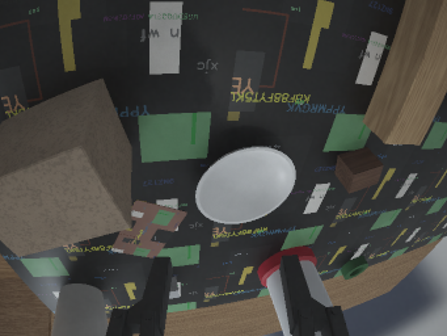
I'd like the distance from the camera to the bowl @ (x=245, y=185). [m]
approximately 0.259 metres
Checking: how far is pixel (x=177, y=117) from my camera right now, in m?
approximately 0.200 metres
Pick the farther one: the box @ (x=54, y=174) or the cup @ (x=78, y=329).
the cup
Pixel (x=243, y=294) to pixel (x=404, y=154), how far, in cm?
approximately 33.5 centimetres
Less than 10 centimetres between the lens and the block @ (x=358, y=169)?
no
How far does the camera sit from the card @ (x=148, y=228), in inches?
approximately 10.7 inches
